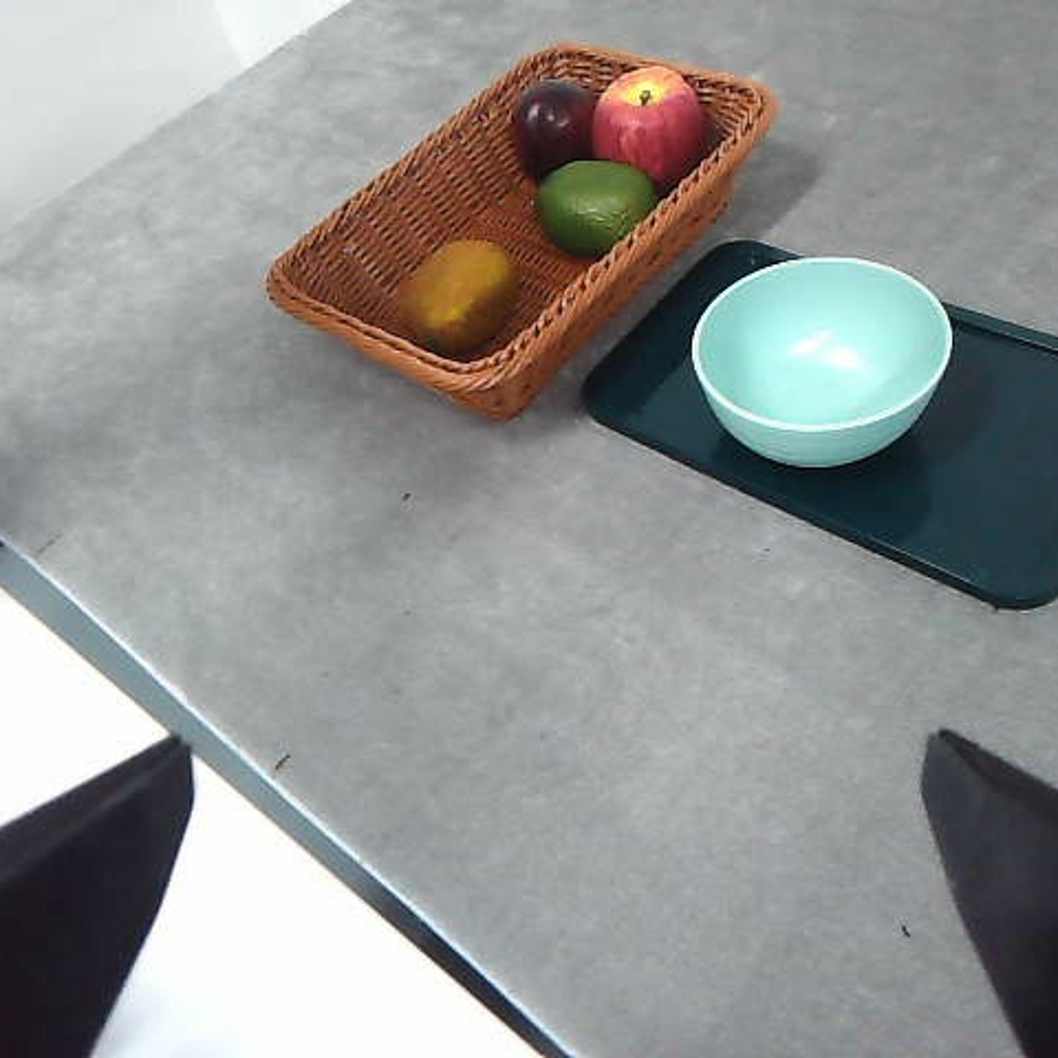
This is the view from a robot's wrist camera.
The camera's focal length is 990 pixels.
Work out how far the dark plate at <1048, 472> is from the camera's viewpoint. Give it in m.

The depth is 0.472 metres.

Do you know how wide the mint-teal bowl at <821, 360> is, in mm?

Approximately 122 millimetres.

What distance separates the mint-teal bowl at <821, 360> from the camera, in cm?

53.2 centimetres from the camera.

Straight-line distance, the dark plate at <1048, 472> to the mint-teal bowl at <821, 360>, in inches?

I get 5.0 inches.

